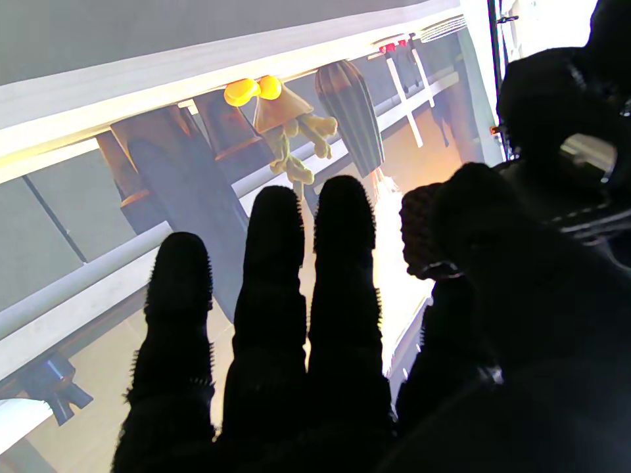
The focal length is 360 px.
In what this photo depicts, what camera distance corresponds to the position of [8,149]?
0.290m

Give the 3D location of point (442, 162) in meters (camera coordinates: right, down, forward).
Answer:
(0.298, -0.173, 0.835)

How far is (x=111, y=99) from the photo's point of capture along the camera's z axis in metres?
0.343

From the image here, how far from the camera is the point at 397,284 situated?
68.4 centimetres

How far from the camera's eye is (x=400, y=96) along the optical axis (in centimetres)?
71.3

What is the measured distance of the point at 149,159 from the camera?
365 millimetres

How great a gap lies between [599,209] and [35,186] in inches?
14.74

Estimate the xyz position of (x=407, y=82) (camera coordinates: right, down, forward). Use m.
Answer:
(0.189, -0.316, 0.732)

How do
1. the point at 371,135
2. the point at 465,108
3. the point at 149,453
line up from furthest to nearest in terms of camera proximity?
the point at 465,108 > the point at 371,135 > the point at 149,453

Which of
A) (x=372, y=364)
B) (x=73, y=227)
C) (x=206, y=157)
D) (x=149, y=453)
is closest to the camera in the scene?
(x=149, y=453)

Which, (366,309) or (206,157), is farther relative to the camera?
(206,157)

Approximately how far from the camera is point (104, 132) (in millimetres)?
339

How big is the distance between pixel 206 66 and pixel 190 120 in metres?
0.069

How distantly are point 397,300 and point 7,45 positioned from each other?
2.071ft

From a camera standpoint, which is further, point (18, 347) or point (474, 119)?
point (474, 119)

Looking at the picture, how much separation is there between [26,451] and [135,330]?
0.116 metres

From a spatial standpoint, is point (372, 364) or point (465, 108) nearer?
point (372, 364)

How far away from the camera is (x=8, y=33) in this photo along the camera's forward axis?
0.294 meters

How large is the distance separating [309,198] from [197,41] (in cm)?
23.7

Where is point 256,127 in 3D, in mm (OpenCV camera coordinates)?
(-74, -139, 459)

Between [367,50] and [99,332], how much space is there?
59.6 centimetres

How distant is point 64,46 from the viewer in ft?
1.046

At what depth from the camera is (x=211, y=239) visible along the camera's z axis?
1.333ft
